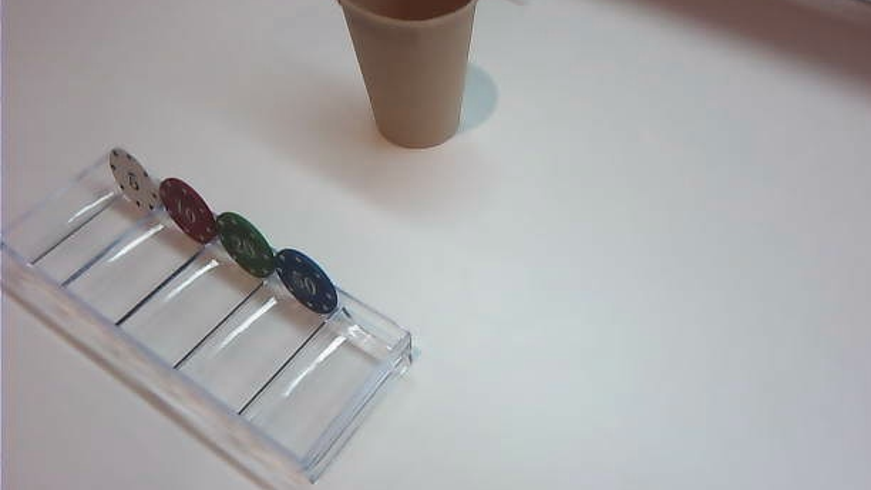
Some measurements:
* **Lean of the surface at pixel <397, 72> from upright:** 9 degrees
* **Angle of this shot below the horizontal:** 52 degrees
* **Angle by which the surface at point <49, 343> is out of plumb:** 90 degrees
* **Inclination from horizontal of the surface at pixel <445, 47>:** 79 degrees
